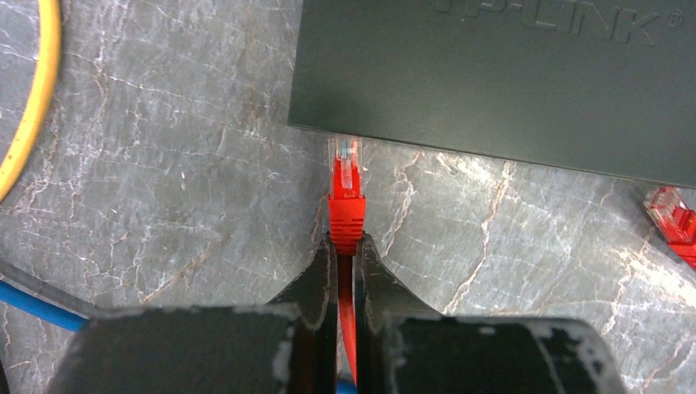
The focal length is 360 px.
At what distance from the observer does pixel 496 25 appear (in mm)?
118

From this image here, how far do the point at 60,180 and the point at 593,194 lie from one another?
226 mm

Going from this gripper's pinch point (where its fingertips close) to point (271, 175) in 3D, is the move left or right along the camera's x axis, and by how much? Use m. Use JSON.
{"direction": "left", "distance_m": 0.032}

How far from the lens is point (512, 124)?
0.406 feet

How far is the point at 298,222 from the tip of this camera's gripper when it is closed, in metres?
0.02

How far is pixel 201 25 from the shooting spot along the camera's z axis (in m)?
0.14

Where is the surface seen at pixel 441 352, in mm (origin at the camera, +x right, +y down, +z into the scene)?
(8, 14, 31)

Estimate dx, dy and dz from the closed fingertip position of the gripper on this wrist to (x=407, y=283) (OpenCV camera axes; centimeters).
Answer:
(2.5, 1.9, 0.6)

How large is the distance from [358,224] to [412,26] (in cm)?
7.0

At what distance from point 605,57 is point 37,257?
0.781ft

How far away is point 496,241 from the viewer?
15.3 cm

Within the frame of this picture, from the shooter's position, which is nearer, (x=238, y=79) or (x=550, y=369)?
(x=550, y=369)

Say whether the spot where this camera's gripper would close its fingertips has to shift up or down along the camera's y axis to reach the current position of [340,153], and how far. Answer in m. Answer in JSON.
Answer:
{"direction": "up", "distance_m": 0.035}

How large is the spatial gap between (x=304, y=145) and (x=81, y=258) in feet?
0.36

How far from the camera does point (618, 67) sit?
4.78 inches

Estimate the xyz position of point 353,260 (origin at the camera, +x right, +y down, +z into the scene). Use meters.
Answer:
(0.000, 0.019, 0.112)

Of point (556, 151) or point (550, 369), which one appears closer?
point (550, 369)

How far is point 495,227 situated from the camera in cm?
15.2

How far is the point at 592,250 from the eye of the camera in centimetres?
15.4

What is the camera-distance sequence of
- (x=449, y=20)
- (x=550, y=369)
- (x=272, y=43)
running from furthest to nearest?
(x=272, y=43), (x=449, y=20), (x=550, y=369)

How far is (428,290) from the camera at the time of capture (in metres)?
0.16

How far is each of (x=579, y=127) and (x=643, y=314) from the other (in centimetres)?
9.8

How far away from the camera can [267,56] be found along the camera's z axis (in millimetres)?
142

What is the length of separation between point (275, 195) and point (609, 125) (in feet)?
0.42

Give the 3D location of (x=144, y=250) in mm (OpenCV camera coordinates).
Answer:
(-91, 23, 153)

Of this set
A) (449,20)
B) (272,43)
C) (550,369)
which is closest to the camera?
(550,369)

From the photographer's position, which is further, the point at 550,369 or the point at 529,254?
the point at 529,254
